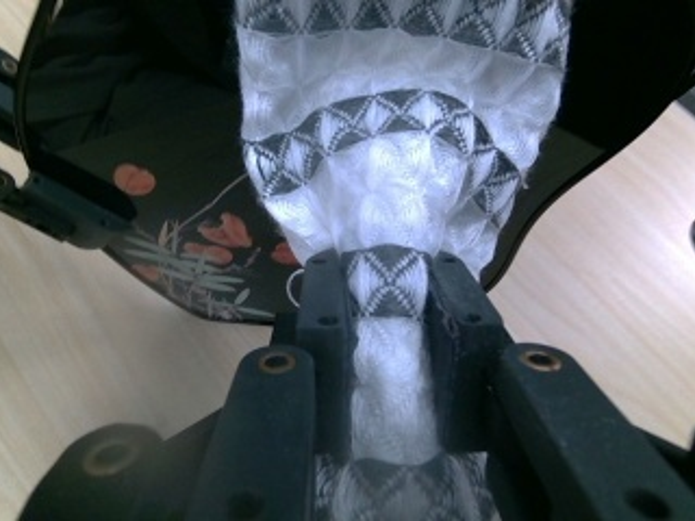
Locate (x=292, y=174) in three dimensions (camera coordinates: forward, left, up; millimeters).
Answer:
(99, 12, 18)

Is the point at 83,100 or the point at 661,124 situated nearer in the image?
the point at 83,100

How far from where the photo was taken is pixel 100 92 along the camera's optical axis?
0.138 metres

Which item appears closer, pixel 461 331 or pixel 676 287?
pixel 461 331

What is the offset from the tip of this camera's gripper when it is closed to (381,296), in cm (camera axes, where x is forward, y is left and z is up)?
(-2.7, 0.1, 0.0)

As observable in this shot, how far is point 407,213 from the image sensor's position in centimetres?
9.0

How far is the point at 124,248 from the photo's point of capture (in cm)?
20.3

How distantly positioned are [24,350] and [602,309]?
1.118ft

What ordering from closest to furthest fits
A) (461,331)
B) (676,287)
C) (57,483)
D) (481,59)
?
1. (57,483)
2. (461,331)
3. (481,59)
4. (676,287)

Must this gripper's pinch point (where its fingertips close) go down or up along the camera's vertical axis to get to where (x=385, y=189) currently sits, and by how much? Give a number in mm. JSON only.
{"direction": "up", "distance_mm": 20}

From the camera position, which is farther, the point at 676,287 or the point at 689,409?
the point at 676,287

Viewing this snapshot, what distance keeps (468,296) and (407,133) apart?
0.035m

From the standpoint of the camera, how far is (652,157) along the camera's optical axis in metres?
0.361

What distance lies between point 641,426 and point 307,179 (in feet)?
0.923

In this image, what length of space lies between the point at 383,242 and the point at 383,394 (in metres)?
0.028

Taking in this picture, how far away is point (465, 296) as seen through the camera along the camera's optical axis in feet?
0.272

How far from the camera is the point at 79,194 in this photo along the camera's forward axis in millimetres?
174

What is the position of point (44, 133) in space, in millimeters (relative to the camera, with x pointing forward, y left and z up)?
(150, 99, 41)

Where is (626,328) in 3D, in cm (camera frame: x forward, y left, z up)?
(30.2, -17.7, -4.3)

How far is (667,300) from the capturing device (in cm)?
31.5

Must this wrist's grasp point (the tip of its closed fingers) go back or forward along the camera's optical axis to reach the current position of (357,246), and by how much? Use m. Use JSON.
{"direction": "back", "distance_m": 0.021}

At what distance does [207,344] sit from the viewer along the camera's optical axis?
0.261m

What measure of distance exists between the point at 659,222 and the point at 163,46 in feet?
1.134

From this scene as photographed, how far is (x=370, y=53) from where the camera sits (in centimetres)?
9.6

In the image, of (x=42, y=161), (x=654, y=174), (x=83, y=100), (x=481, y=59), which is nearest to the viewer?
(x=481, y=59)

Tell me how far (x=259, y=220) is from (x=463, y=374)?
0.410 ft

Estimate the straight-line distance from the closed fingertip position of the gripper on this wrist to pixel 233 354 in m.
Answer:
0.171
